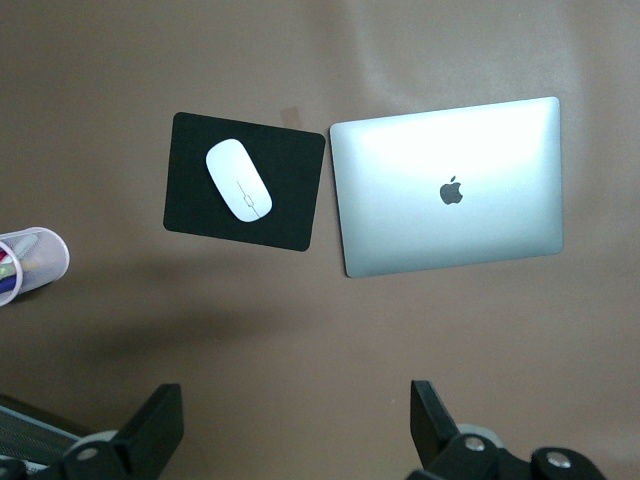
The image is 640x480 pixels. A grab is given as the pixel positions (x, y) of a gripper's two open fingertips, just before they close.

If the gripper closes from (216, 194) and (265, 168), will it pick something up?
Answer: Yes

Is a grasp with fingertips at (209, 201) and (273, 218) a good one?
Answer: No

